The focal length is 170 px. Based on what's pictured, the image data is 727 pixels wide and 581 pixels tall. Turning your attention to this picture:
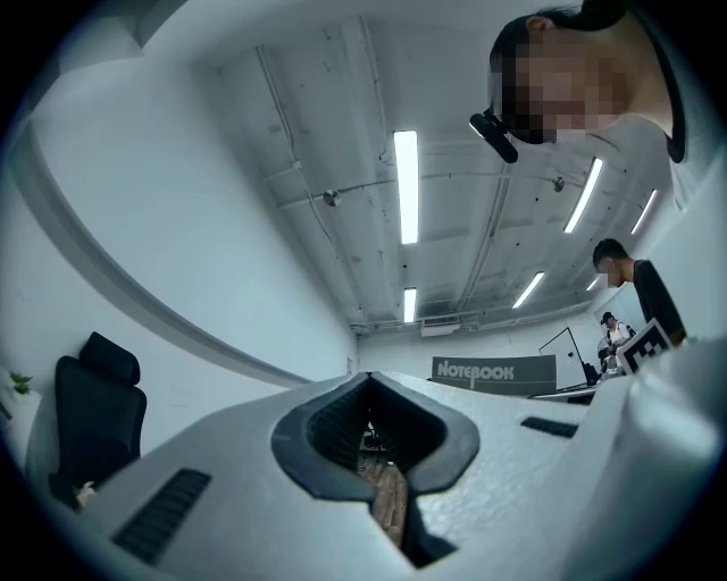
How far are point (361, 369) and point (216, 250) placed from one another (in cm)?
434.1

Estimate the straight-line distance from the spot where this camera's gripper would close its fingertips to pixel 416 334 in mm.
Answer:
4981

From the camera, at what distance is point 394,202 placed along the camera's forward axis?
81.40 inches

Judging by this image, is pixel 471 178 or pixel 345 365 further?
pixel 345 365

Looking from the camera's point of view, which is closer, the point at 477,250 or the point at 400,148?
the point at 400,148

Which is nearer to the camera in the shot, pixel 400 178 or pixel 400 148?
pixel 400 148

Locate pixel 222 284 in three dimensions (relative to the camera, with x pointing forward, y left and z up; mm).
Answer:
(1070, 1073, 42)

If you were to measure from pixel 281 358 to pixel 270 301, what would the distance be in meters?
0.606

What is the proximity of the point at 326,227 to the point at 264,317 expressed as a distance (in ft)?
4.420

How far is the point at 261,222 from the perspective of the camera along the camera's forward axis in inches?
61.41

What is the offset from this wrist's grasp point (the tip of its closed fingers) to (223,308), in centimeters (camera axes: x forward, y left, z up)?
(94.7, 106.0, -8.3)

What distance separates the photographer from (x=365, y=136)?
1487 millimetres

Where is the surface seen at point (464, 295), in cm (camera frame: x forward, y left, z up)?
(381.3, -239.4, -14.0)

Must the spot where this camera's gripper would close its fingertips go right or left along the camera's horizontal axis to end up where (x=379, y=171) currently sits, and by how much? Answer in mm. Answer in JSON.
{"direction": "right", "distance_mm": 157}

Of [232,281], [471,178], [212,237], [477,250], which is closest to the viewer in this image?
[212,237]

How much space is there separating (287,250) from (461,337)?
15.719ft

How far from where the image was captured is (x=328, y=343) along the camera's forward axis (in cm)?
291.2

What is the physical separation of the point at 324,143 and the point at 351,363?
4249 mm

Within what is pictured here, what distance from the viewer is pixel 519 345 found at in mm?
3871

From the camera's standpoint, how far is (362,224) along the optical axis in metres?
2.404

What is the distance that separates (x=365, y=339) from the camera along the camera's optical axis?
16.037ft

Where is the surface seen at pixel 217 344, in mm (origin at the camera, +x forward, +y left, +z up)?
(1059, 1147, -426)

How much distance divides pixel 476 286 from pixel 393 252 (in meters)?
2.689

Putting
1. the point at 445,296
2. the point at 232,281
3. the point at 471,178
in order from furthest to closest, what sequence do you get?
the point at 445,296 → the point at 471,178 → the point at 232,281

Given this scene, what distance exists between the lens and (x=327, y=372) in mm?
2677

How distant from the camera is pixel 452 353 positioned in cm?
423.7

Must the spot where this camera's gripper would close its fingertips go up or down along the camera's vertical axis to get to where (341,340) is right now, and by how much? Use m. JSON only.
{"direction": "down", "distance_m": 1.046}
